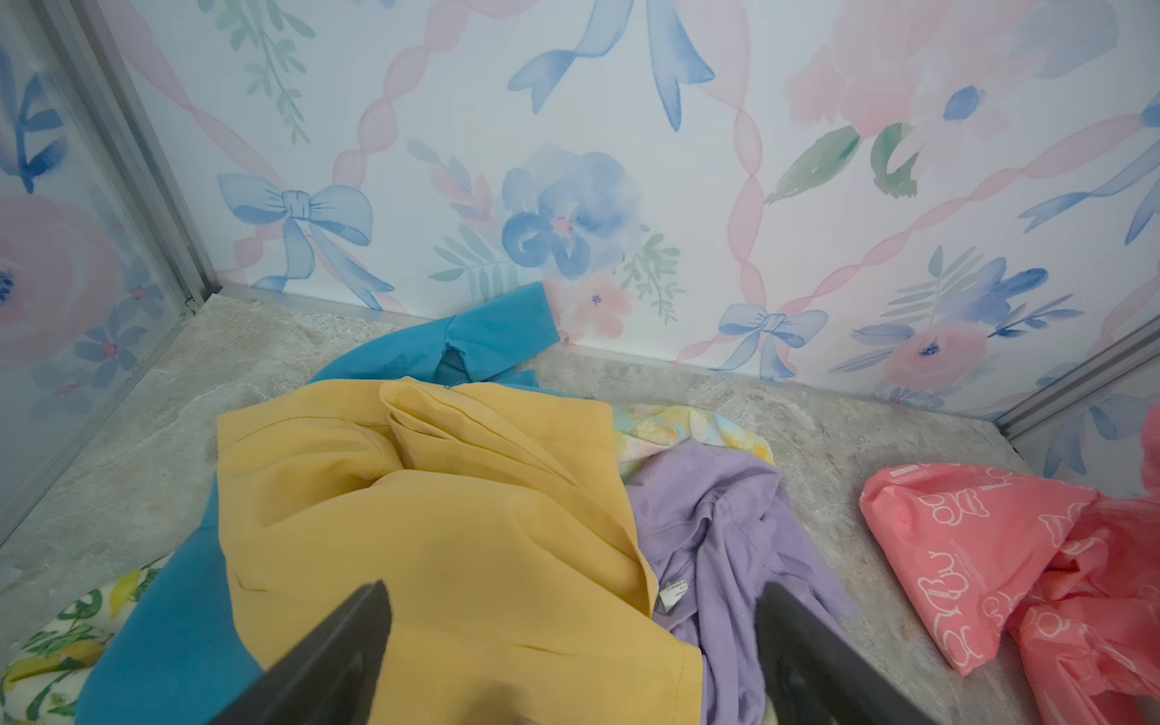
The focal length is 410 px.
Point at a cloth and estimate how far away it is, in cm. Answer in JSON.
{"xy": [457, 494], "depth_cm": 22.2}
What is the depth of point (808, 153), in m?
0.395
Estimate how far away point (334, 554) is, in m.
0.202
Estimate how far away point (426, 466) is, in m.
0.293
